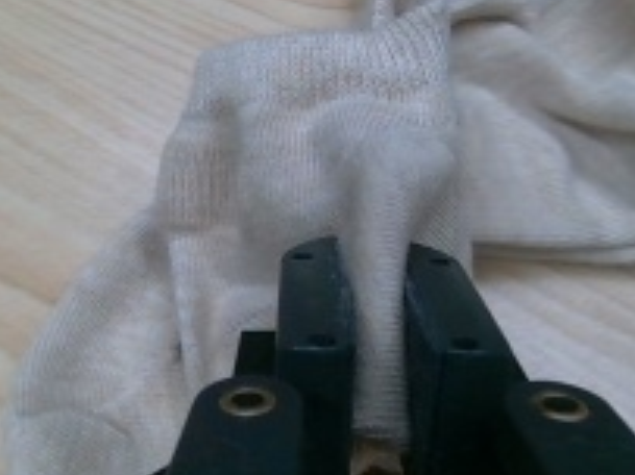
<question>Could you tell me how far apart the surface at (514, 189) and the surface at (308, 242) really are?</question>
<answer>1.7 in</answer>
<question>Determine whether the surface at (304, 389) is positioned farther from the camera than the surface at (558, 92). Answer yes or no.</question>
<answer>no</answer>
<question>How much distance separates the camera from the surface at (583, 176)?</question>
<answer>5.1 in</answer>
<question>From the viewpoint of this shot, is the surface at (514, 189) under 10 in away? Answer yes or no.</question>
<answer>yes</answer>
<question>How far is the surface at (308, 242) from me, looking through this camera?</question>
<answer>4.1 in</answer>
